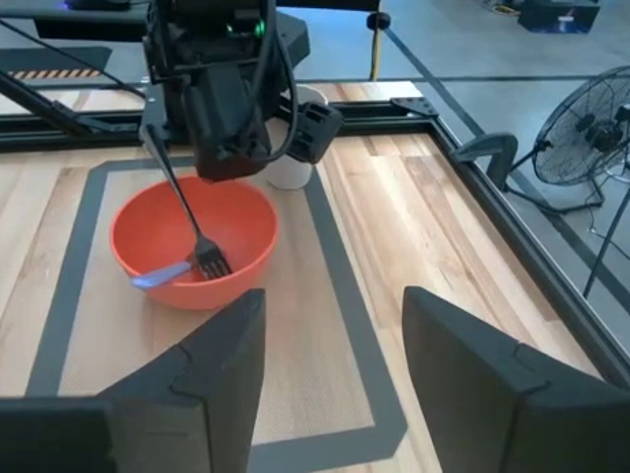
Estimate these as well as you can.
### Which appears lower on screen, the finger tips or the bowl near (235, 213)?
The finger tips.

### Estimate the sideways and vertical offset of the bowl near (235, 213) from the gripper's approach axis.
Left by 76 mm / down by 93 mm.

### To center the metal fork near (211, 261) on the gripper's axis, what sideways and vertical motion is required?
Left by 95 mm / down by 125 mm.

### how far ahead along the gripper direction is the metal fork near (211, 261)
Around 295 mm.

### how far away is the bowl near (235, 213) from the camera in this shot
Around 465 mm.

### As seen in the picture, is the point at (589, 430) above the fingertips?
No.

